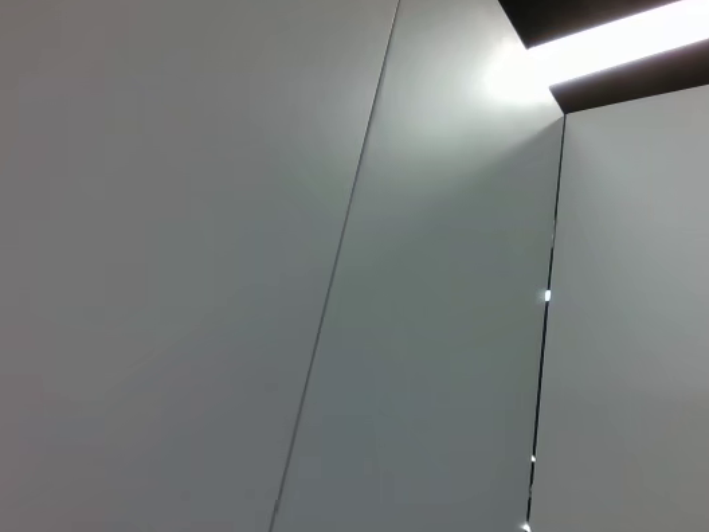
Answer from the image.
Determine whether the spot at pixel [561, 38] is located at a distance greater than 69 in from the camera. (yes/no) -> yes
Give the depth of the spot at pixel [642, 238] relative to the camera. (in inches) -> In camera coordinates, the spot at pixel [642, 238] has a depth of 40.9 in.
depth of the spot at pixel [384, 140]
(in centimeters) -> From the viewpoint of this photo, the spot at pixel [384, 140] is 74.3 cm away.
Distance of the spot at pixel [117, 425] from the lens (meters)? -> From the lens, the spot at pixel [117, 425] is about 0.463 m away.
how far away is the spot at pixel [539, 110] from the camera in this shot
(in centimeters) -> The z-distance from the camera to the spot at pixel [539, 110] is 110.0 cm.
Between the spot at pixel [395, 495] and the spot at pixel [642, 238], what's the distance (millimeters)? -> Measured point to point, the spot at pixel [395, 495] and the spot at pixel [642, 238] are 521 mm apart.
